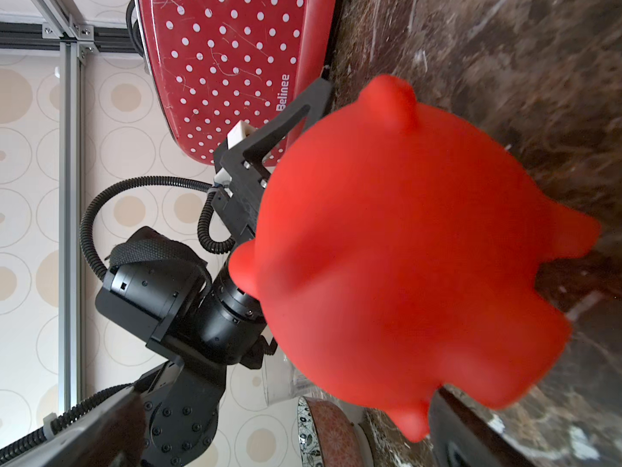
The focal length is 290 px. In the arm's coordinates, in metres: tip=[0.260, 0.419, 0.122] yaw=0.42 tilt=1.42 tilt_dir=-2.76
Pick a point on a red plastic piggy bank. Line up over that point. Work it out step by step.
Red plastic piggy bank: pixel (409, 228)
Spot straight below the gripper: (566, 369)
Error right in the picture ≈ -0.004 m
Error up in the picture ≈ 0.054 m
Picture right, in the arm's axes = (cos(yaw), sin(yaw)) = (cos(0.42), sin(0.42)) = (0.913, 0.408)
Picture up, in the arm's axes = (-sin(yaw), cos(yaw)) = (-0.408, 0.913)
Move = error right × picture right + error up × picture up = -0.004 × (0.913, 0.408) + 0.054 × (-0.408, 0.913) = (-0.026, 0.048) m
Target = tip + move = (0.260, 0.419) + (-0.026, 0.048) = (0.234, 0.467) m
Distance to move = √((-0.026)² + 0.048²) = 0.055 m
Lined up to begin with (within 0.02 m)? 0.055 ≥ 0.02, so no
